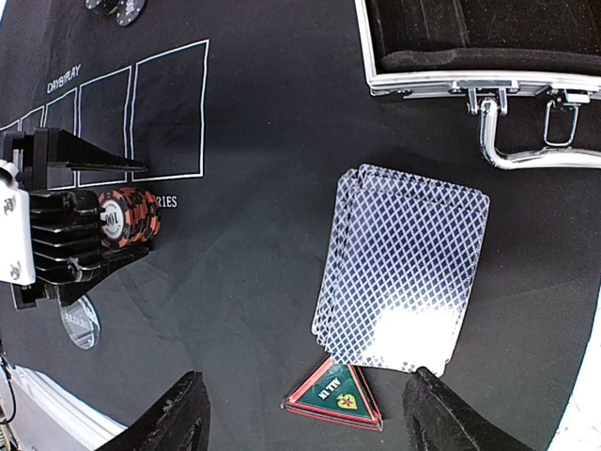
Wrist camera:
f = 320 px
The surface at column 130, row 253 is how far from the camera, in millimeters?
196 mm from the camera.
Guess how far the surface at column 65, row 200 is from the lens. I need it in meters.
It's 0.095 m away.
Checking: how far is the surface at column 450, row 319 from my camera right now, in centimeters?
It's 13.4 cm away.
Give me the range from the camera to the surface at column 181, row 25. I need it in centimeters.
19.2 cm.
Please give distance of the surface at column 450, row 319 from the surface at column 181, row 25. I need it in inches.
My estimate is 9.9 in.
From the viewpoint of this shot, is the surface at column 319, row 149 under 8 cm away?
no
